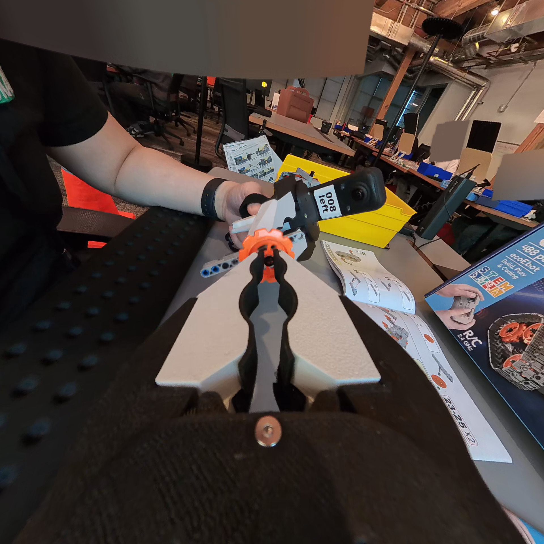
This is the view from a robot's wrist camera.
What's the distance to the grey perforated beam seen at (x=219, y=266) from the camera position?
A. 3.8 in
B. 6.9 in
B
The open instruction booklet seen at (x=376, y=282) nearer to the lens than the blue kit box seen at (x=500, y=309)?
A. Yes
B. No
B
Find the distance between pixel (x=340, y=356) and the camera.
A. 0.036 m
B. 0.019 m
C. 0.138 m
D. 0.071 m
D
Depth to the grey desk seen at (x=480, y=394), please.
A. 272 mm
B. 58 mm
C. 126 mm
A
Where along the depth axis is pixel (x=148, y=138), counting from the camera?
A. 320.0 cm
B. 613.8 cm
A
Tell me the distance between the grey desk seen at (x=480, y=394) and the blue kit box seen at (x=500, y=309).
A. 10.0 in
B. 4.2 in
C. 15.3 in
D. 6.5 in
B
